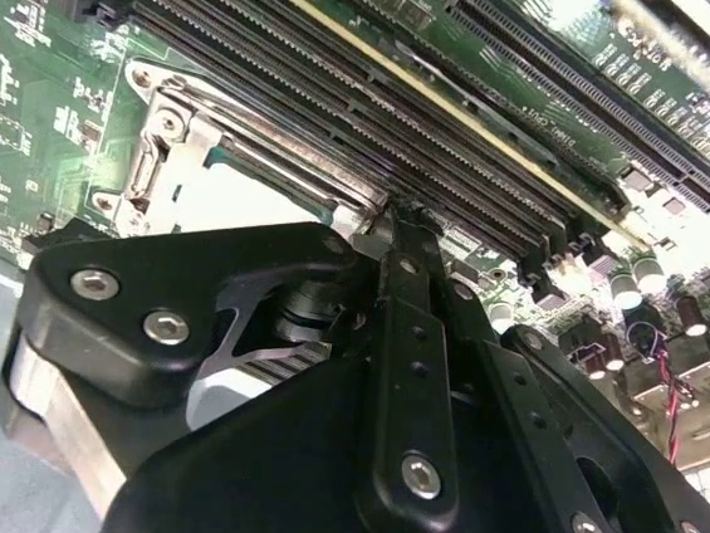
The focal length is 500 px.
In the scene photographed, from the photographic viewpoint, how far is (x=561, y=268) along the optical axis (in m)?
0.14

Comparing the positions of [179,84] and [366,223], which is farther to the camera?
[366,223]

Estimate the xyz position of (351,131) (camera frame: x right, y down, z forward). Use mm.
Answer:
(-1, -38, 140)

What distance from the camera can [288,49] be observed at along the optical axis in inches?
4.98

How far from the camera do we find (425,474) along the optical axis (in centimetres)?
6.3

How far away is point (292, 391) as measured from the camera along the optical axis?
0.07 meters

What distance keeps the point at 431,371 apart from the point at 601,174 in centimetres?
9.0

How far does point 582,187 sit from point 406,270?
0.06 metres

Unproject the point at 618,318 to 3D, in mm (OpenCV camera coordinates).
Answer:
(93, 18, 172)

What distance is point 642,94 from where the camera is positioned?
0.396 feet

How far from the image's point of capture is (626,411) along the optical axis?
17.7cm

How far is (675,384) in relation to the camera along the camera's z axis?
0.17 metres

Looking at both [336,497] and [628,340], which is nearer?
[336,497]

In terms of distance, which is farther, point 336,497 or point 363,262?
point 363,262

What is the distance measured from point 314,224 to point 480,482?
6.7 centimetres

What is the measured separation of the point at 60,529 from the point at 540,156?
0.20m

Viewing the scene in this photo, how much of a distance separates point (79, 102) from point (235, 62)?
0.06 meters

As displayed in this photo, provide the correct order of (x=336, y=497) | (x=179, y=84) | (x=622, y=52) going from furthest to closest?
1. (x=179, y=84)
2. (x=622, y=52)
3. (x=336, y=497)

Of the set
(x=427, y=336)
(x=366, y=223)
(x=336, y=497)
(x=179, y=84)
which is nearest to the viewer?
(x=336, y=497)

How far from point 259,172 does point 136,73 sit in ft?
0.14

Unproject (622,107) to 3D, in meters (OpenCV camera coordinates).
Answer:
(0.063, -0.037, 0.114)

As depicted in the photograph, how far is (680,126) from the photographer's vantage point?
0.12m

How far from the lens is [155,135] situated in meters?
0.15
